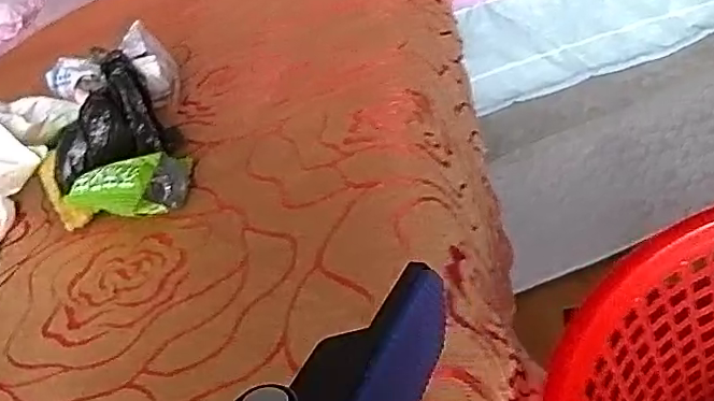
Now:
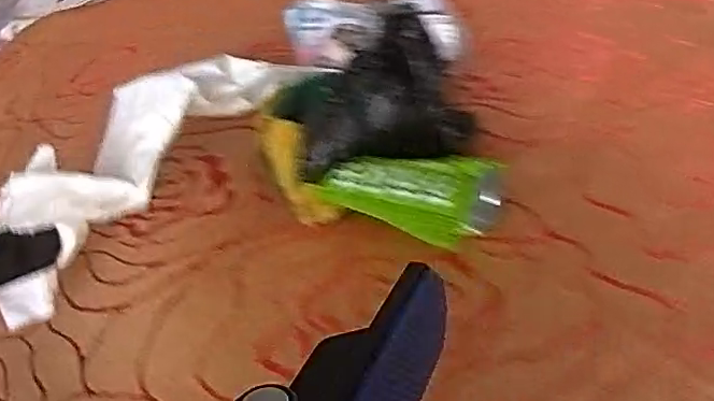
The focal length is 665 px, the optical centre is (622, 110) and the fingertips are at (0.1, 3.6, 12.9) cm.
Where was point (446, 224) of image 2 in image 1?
[140, 205]
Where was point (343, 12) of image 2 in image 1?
[81, 66]
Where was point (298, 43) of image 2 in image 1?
[57, 96]
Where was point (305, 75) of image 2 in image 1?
[60, 118]
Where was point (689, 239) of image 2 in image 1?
[317, 191]
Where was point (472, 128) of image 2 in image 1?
[181, 140]
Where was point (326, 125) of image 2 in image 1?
[68, 148]
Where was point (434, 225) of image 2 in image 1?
[133, 206]
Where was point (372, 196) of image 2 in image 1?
[96, 192]
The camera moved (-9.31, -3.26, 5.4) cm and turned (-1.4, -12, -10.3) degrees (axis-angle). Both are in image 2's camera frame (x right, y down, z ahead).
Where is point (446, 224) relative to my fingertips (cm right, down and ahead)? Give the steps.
In image 1: (140, 205)
Lens distortion: too large to triangulate
Depth: about 18.0 cm
Right of the camera: about -5.0 cm
Down from the camera: about 3.2 cm
From the fingertips = (right, down, depth) - fingertips = (-5.0, 3.2, 18.0) - (0.1, 3.6, 12.9) = (-5.1, -0.4, 5.1) cm
Between the fingers? no
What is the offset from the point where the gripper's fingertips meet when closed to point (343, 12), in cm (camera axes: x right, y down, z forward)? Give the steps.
In image 1: (81, 66)
Lens distortion: too large to triangulate
Depth: about 24.9 cm
Right of the camera: about -11.3 cm
Down from the camera: about -4.0 cm
From the fingertips = (right, down, depth) - fingertips = (-11.3, -4.0, 24.9) - (0.1, 3.6, 12.9) = (-11.4, -7.6, 12.0) cm
Between the fingers? no
